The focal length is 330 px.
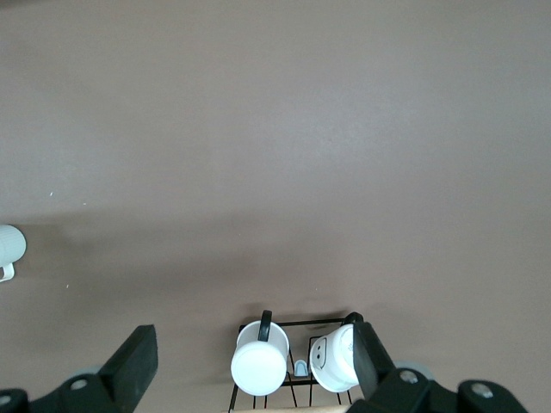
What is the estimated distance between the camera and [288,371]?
2.192ft

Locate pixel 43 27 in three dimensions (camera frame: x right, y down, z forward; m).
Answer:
(-0.427, -0.330, 0.602)

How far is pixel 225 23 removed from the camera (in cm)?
59.5

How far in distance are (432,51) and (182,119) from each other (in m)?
0.470

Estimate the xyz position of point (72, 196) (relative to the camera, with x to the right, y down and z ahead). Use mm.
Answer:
(-400, -22, 645)

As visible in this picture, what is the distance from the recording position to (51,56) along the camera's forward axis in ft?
1.998

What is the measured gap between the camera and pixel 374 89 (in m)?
0.605

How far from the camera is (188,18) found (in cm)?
59.5

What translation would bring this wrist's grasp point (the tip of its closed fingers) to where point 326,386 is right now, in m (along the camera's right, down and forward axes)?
(0.093, 0.240, 0.391)

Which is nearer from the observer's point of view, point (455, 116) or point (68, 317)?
point (455, 116)

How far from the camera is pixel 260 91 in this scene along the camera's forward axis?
61.0 centimetres

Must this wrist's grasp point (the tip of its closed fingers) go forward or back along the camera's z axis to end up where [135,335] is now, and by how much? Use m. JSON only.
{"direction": "back", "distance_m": 0.027}

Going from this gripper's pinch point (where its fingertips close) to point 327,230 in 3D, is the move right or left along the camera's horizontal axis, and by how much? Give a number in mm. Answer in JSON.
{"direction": "right", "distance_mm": 107}

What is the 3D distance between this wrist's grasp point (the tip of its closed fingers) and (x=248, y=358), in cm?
40.3

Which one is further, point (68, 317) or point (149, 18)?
point (68, 317)

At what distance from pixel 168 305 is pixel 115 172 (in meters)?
0.283

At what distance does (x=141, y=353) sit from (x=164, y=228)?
543 millimetres

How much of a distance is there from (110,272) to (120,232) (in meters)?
0.085

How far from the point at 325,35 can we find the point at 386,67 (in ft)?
0.403

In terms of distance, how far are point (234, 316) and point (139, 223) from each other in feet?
0.867

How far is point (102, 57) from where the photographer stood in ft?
1.994

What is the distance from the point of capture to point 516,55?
1.940 feet

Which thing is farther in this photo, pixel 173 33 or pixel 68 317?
pixel 68 317

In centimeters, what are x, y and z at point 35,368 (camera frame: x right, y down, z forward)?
(-51.0, 33.9, 69.6)

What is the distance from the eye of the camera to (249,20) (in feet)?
1.947
